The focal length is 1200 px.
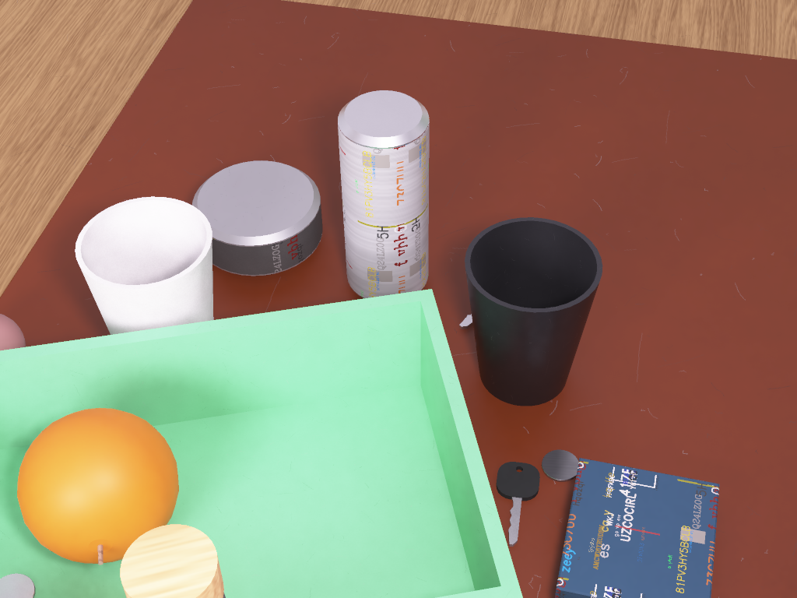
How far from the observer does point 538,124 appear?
0.903 m

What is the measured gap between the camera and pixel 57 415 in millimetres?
680

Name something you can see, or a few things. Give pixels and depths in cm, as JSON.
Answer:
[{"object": "cup", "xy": [530, 278], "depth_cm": 71.5}]

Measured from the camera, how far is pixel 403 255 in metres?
0.741

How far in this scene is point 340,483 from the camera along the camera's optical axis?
2.203 feet

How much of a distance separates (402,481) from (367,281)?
143 millimetres

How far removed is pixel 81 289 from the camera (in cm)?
78.6

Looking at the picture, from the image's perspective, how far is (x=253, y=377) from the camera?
68.8cm

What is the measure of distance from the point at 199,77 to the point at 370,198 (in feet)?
1.003

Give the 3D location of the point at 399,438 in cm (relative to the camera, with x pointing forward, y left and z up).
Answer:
(69.3, -0.1, -8.0)

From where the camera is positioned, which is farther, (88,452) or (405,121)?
(405,121)

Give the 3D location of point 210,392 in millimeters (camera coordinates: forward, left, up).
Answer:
(690, 108, -53)

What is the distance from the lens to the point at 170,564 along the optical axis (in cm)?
37.2

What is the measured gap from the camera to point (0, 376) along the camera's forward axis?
0.650 metres

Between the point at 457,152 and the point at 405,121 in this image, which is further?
the point at 457,152

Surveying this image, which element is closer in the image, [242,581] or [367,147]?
[242,581]

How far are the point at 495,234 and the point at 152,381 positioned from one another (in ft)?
0.694

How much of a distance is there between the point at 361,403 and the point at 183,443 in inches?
4.17
